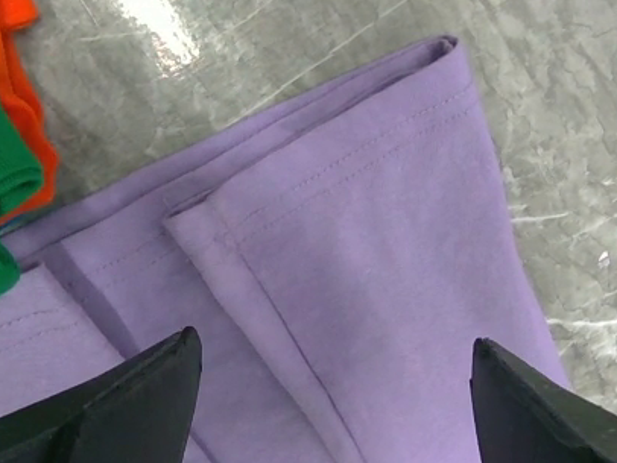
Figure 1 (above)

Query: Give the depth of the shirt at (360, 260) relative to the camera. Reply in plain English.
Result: Around 21.2 centimeters.
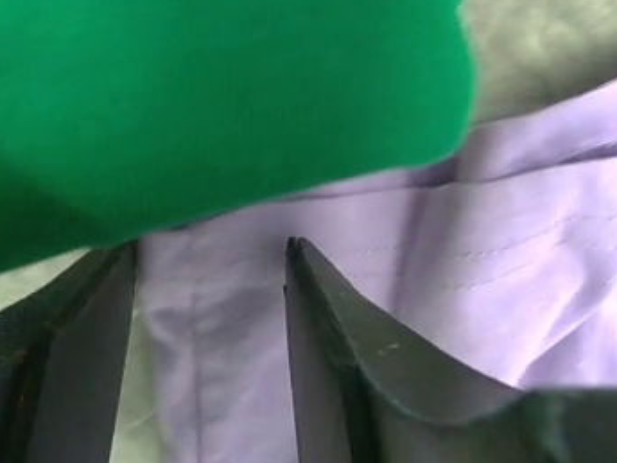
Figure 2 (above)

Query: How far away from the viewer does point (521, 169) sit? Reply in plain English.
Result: Somewhere near 15.7 centimeters.
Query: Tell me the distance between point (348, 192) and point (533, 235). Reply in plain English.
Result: Estimated: 4.2 centimeters.
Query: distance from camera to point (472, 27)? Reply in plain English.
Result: About 14.7 centimeters from the camera.
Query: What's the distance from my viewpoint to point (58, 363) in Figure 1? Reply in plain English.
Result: The camera is 17.9 centimeters from point (58, 363) in Figure 1.
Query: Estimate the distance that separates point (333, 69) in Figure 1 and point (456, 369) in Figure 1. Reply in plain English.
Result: Roughly 13.1 centimeters in a straight line.
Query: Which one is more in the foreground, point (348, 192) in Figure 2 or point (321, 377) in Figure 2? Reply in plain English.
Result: Point (321, 377) in Figure 2 is the nearer one.
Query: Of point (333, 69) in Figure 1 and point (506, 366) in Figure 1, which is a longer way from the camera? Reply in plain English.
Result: It's point (333, 69) in Figure 1.
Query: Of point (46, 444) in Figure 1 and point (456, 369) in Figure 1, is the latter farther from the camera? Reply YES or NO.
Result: YES
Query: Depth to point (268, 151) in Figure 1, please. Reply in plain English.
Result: It's about 19.5 centimeters away.
